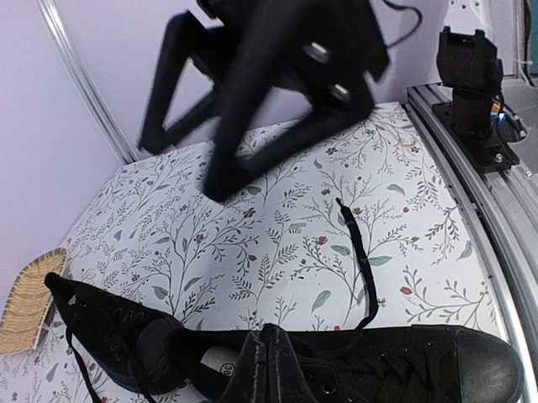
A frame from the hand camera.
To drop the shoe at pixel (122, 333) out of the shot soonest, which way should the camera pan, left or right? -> right
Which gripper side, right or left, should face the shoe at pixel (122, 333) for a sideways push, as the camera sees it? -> left
